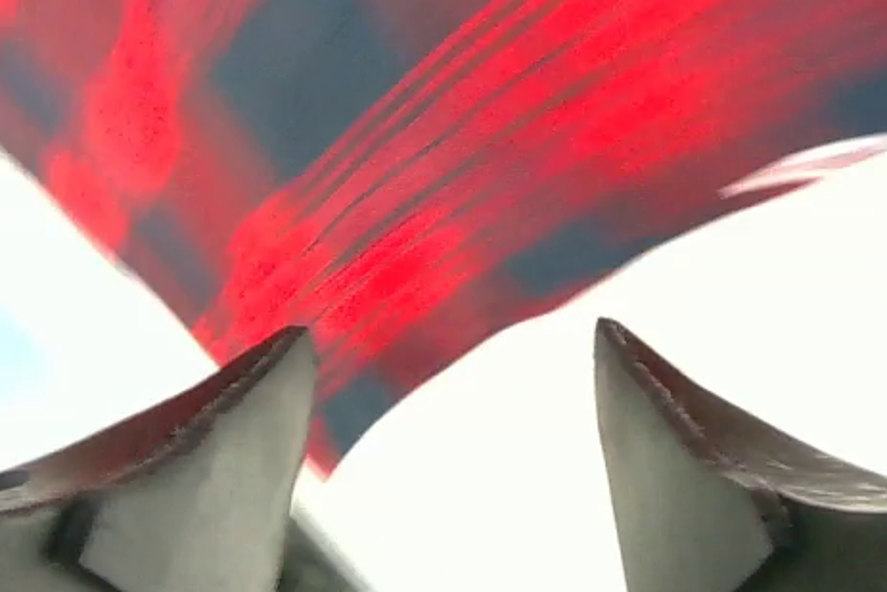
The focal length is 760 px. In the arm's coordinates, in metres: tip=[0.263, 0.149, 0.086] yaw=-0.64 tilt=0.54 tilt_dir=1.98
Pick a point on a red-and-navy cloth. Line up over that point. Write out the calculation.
Red-and-navy cloth: at (374, 56)
Spot straight below the gripper: (572, 185)
Gap right in the image ~ -0.058 m
Gap up in the image ~ 0.026 m
Image right, in the arm's axes = (cos(yaw), sin(yaw)) = (cos(-0.64), sin(-0.64)) = (0.802, -0.597)
Image up, in the arm's axes = (-sin(yaw), cos(yaw)) = (0.597, 0.802)
Move = gap right * image right + gap up * image up = -0.058 * (0.802, -0.597) + 0.026 * (0.597, 0.802) = (-0.031, 0.055) m
Goal = tip + move = (0.263, 0.149) + (-0.031, 0.055) = (0.232, 0.204) m
Distance to move = sqrt((-0.031)**2 + 0.055**2) = 0.063 m
Lined up before moving (within 0.02 m)? 0.063 >= 0.02, so no
